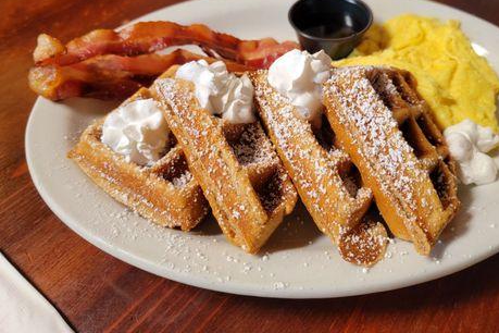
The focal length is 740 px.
In the real scene, the scrambled egg at (x=435, y=66) and the pumpkin waffle at (x=321, y=175) are separated by 16.2cm, point to point.
From the lens, the whipped cream swirl at (x=220, y=90) is about 43.5cm away.
Seen from the camera, the scrambled egg at (x=435, y=66) lies at a depth of 52.3cm.
The photo places the bacon strip at (x=137, y=59) at a depth of 50.1cm.
The camera's distance to the small dollop of cream on plate at (x=473, y=151) comes out to 45.1cm.
